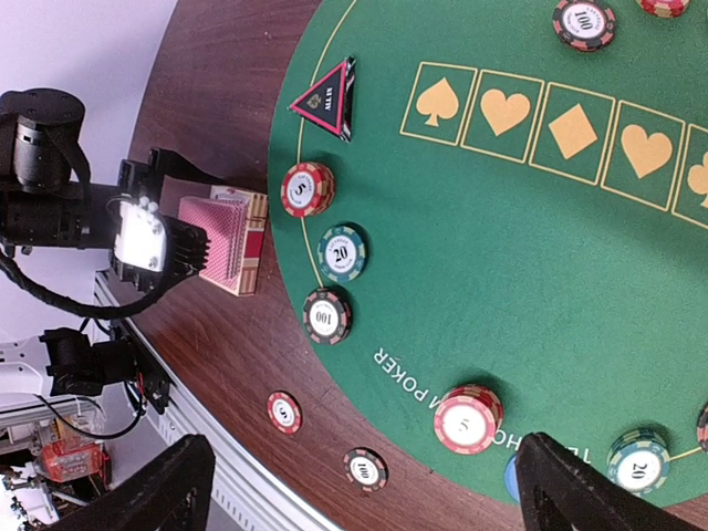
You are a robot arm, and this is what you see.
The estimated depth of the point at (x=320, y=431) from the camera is 0.295 meters.
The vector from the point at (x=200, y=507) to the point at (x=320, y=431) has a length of 0.222 meters.
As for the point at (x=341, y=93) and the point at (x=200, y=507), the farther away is the point at (x=341, y=93).
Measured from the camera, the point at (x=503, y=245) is 0.212 meters away.
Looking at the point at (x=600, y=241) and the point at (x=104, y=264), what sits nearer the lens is the point at (x=600, y=241).
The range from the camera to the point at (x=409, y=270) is 0.246 meters.
